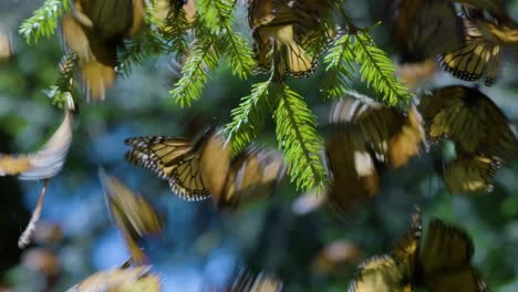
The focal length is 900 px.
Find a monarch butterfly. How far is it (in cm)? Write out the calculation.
Pixel: (207, 169)
Endpoints: (127, 153), (280, 179)
Span in the image = √((280 − 127)² + (179 − 153)²) = 155 px
True span ≈ 8.6 cm
Depth = focal length × true span / span in the image = 900 × 8.6 / 155 = 49.9 cm
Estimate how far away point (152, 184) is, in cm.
62.6
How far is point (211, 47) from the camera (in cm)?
42.7
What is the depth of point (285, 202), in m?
0.636
